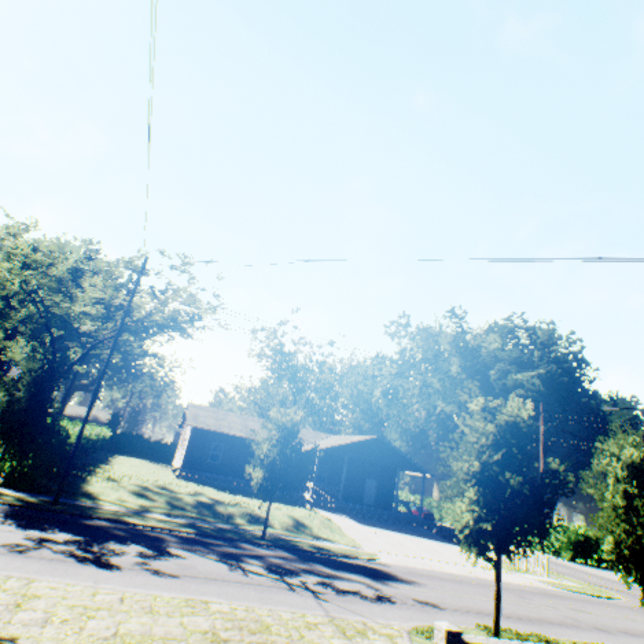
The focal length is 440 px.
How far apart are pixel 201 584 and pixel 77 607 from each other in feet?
13.9

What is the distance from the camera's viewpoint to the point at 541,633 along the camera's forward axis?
16.0 meters

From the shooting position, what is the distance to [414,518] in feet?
128

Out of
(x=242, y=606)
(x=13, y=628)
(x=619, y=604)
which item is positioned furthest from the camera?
(x=619, y=604)

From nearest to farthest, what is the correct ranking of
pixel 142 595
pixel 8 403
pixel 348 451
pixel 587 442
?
pixel 142 595, pixel 8 403, pixel 348 451, pixel 587 442

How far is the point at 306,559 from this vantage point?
65.5 ft

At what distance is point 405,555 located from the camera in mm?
27187

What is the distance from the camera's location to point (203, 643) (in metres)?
9.34

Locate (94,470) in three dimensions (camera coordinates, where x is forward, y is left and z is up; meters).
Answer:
(29.63, 15.03, -9.64)

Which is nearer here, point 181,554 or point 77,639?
point 77,639

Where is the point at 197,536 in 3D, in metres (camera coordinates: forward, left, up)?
(20.01, 5.48, -9.26)

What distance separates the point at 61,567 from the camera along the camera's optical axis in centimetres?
1195

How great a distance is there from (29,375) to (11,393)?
3.27ft

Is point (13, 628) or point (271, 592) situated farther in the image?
point (271, 592)

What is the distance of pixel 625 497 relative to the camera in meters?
16.6

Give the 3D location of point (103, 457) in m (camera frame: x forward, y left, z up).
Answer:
(41.86, 20.38, -12.49)

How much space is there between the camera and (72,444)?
1162 inches

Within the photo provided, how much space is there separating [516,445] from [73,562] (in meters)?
13.5

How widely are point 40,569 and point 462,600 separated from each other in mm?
15008

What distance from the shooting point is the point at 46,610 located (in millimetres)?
9164

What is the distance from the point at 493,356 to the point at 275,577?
7261 cm

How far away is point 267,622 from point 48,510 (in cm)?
1239
